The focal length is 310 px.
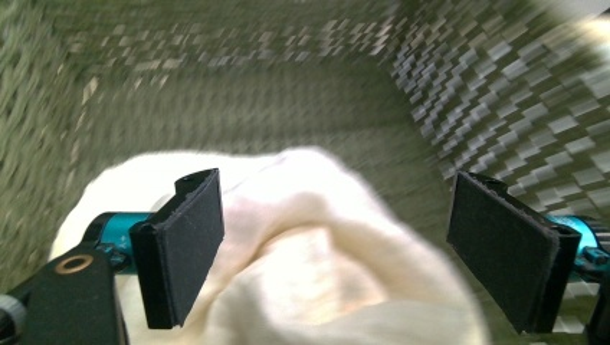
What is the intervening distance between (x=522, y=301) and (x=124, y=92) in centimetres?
25.7

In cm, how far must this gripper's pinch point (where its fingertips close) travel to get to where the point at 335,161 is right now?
10.1

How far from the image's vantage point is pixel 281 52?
258 mm

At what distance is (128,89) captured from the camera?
23.0 cm

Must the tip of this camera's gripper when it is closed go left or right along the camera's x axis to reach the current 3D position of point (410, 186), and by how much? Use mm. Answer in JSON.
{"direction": "right", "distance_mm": 61}

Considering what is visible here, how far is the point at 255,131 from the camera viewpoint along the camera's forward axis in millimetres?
220

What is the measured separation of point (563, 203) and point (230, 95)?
0.214 meters

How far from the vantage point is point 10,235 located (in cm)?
13.9

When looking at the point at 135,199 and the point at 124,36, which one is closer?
the point at 135,199

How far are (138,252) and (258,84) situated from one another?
19.6 cm

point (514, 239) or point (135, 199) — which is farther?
point (135, 199)

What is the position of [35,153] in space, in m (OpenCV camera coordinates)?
(-0.139, -0.010, 0.160)

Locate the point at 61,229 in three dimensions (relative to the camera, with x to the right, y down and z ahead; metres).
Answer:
(-0.135, 0.031, 0.171)

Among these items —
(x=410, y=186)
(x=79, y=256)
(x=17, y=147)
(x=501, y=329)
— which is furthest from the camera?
(x=410, y=186)

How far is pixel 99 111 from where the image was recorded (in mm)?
218

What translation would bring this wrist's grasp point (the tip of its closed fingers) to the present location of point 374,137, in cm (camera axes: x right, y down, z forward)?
(4.1, -3.3, 11.3)

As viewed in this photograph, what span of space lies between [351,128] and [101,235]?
0.595ft

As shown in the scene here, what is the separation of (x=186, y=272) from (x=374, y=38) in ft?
0.809

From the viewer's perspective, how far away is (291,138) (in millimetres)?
219

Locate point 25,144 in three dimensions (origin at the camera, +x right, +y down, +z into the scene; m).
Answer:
(-0.137, -0.014, 0.152)

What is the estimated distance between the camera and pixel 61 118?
0.186m

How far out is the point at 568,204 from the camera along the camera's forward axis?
153 mm

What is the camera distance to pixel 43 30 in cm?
17.9

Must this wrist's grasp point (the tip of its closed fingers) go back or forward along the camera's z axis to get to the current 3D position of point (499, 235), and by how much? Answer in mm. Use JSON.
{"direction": "back", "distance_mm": 36}

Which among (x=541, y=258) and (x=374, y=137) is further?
(x=374, y=137)

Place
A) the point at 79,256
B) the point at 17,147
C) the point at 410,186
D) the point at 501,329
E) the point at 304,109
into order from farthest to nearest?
the point at 304,109 > the point at 410,186 > the point at 501,329 > the point at 17,147 > the point at 79,256

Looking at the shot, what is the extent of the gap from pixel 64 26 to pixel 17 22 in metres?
0.047
